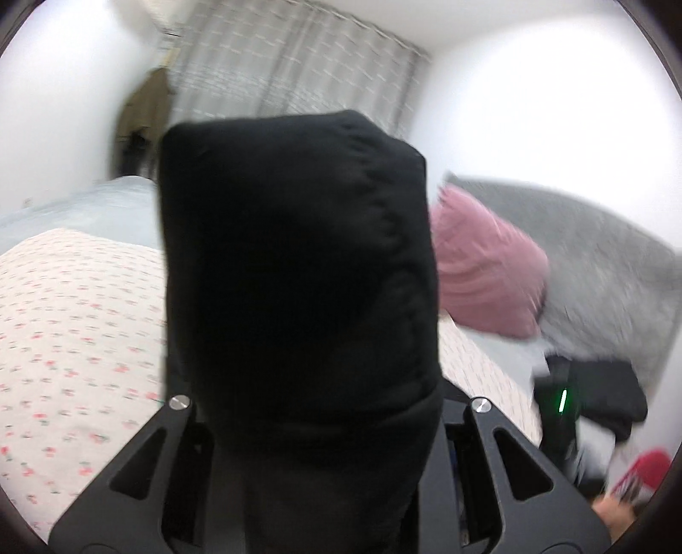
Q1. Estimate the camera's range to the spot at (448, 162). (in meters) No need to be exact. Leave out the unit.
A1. 2.05

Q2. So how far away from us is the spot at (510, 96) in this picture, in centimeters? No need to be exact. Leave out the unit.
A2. 143

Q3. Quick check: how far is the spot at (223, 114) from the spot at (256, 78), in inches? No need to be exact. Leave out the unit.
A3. 19

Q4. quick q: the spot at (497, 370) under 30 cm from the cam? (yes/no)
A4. No

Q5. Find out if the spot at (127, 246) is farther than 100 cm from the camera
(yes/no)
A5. No

